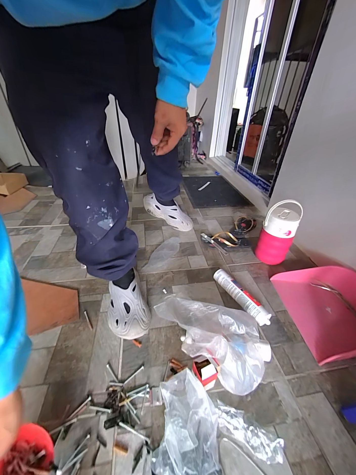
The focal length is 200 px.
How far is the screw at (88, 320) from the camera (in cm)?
58.2
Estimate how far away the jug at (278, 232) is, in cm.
76.0
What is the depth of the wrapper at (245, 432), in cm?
38.6
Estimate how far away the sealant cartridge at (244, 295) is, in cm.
64.8
